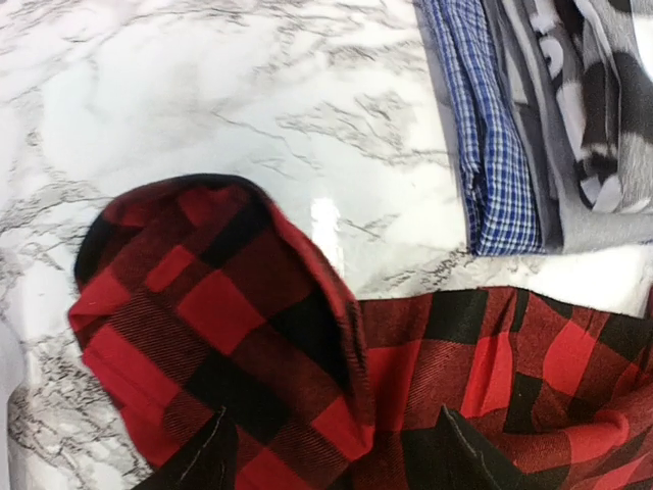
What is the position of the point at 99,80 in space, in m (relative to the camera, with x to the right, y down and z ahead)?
(-0.133, -0.098, 0.148)

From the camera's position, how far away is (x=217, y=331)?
0.11m

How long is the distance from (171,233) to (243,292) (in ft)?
0.11

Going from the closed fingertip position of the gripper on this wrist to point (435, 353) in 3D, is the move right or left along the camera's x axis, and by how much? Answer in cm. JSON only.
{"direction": "right", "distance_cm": 4.0}

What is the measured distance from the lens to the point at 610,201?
0.350ft

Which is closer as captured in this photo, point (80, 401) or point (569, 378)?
point (80, 401)

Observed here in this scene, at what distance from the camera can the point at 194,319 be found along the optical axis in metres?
0.11

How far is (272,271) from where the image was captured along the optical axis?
0.12 m

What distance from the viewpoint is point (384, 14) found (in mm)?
174

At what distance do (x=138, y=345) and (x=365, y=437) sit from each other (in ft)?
0.29

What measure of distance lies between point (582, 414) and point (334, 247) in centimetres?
18.3

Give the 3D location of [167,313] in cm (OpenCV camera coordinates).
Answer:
(-5.8, 2.2, 11.1)

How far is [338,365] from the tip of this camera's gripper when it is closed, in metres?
0.03

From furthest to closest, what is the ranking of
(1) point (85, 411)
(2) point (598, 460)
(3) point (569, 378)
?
(3) point (569, 378) > (1) point (85, 411) > (2) point (598, 460)

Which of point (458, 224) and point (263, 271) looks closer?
point (263, 271)

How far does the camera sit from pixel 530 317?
0.509 feet

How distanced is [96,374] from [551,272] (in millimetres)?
225

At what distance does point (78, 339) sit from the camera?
107 millimetres

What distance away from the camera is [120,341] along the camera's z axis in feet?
0.35

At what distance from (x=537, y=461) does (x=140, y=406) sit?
0.16 m

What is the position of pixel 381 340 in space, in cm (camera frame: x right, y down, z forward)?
(2.1, 3.8, 14.3)

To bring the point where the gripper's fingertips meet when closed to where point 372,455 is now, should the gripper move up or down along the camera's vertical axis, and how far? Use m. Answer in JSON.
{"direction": "down", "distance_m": 0.026}

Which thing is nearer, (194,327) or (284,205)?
(194,327)

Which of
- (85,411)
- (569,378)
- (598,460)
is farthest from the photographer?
(569,378)

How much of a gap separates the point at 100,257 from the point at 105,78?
113mm

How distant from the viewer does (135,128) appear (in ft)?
0.49

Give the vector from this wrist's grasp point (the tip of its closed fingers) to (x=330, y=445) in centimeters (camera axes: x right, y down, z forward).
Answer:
(-0.2, 1.5, 1.6)
